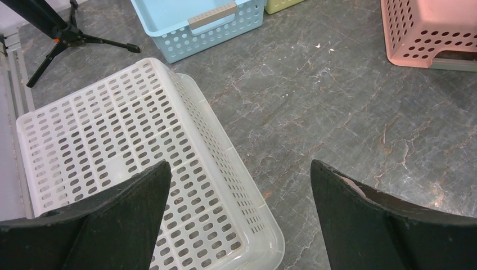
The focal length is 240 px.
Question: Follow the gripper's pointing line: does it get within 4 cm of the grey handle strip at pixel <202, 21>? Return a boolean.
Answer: false

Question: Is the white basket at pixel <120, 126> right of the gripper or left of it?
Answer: Pretty sure it's left.

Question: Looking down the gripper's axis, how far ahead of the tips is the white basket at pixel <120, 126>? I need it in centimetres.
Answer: The white basket at pixel <120, 126> is 11.1 cm ahead.

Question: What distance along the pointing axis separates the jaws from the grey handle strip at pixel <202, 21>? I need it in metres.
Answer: 0.290 m in the pointing direction.

